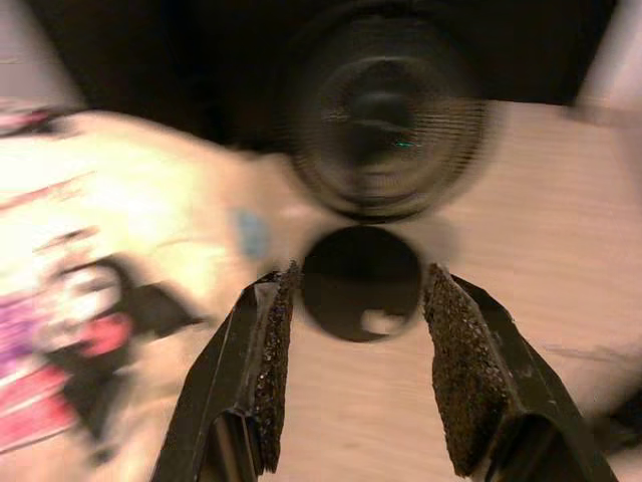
### Range to the spot at 150,192? (in centimetres)
Approx. 51.4 cm

### The spot at 455,410 is less than 6.6 cm from camera, true? True or false?
False

### Tell me the distance from the viewpoint to the spot at 158,346. (in centimetres)
Approx. 41.2 cm

### How much farther off is the spot at 617,306 than the spot at 42,205? (in centimetres)
Approx. 36.3 cm

